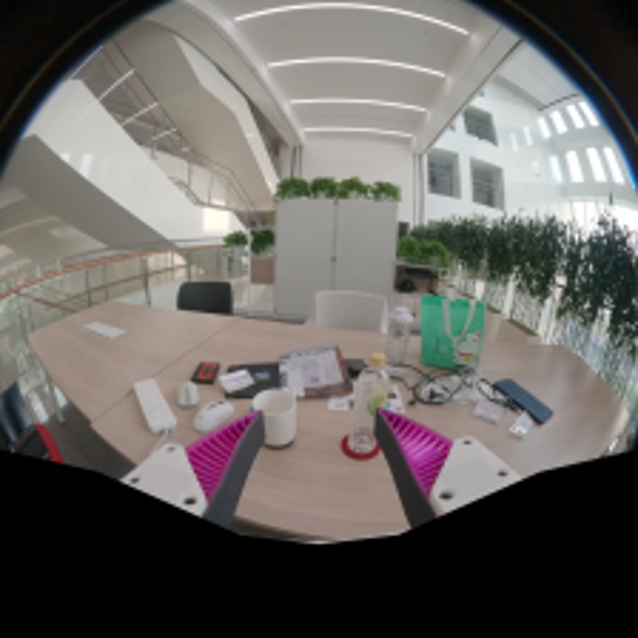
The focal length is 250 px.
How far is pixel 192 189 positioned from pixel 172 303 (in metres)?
2.37

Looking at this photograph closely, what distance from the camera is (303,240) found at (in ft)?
10.21

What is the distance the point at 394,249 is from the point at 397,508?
3016mm

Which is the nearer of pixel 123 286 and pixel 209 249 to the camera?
pixel 123 286

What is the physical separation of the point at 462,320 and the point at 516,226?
119.06 inches

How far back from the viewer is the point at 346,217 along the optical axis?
9.713 ft

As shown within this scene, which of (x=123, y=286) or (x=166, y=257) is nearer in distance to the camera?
(x=123, y=286)

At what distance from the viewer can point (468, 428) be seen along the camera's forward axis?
20.17 inches

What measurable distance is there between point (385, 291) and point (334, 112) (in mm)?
6752

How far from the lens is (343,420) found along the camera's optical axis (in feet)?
1.91

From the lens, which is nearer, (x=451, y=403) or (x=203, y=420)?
(x=203, y=420)

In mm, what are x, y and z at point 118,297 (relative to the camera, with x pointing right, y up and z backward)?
(-3116, 311, -2899)

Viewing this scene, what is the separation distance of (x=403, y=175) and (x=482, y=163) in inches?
117.49

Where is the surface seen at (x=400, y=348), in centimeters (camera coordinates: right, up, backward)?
(28.3, -10.9, -83.4)

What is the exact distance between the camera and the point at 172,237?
3.69 meters

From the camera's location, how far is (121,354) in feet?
2.53

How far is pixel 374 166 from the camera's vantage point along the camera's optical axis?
7.37 meters

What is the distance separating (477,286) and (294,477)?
4591 mm

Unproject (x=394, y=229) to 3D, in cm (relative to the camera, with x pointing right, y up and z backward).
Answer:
(94.9, 111.2, -290.5)

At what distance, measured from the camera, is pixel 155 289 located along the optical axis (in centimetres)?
358.7

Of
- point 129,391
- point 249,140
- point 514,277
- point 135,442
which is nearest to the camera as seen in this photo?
point 135,442

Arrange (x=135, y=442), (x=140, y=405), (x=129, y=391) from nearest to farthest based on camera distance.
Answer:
1. (x=135, y=442)
2. (x=140, y=405)
3. (x=129, y=391)

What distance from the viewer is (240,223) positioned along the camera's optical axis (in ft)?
20.06
